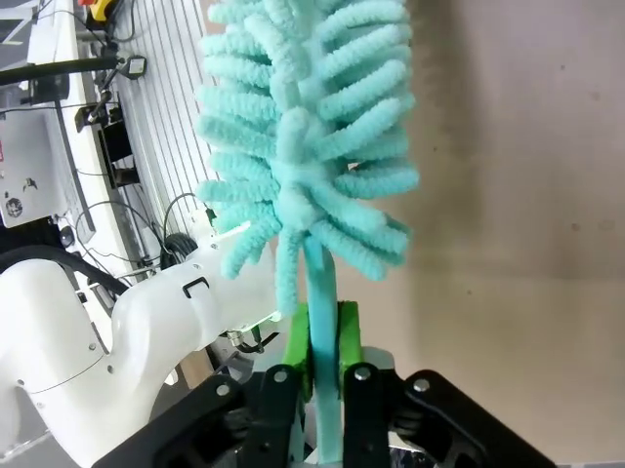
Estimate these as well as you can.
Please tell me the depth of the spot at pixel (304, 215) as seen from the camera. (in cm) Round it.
10 centimetres
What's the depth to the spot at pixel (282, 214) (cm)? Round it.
10 centimetres
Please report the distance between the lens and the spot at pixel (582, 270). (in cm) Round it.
18 centimetres
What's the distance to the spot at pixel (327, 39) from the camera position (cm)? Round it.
9 centimetres
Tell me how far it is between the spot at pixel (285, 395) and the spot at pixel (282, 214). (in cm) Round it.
5 centimetres
